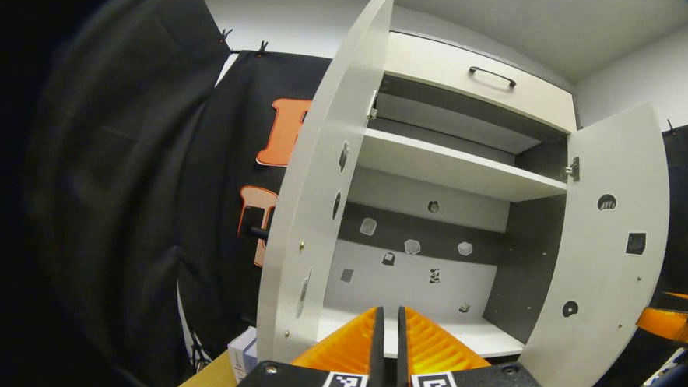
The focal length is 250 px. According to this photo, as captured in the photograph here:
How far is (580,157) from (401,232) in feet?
1.665

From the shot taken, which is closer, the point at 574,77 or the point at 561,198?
the point at 561,198

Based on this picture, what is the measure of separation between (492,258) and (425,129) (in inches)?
19.54

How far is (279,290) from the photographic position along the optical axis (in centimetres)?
13.7

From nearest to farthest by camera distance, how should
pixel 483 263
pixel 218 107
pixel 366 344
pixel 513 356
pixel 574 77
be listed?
1. pixel 366 344
2. pixel 513 356
3. pixel 483 263
4. pixel 218 107
5. pixel 574 77

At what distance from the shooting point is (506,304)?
508 millimetres

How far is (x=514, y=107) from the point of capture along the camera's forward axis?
40.1cm

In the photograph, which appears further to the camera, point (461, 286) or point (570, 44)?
point (570, 44)

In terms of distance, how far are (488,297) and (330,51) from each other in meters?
1.471

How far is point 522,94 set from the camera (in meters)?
0.403

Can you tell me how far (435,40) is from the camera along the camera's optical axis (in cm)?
44.4

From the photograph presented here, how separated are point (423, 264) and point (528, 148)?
0.505 m

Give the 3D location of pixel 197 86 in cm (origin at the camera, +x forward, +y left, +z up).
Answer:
(69.3, 54.4, 40.9)

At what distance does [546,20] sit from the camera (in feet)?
2.680

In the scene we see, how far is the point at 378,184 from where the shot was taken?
0.671m

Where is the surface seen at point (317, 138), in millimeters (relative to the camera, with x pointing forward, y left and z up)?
(164, 18, 41)

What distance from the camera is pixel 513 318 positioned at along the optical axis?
0.447 metres
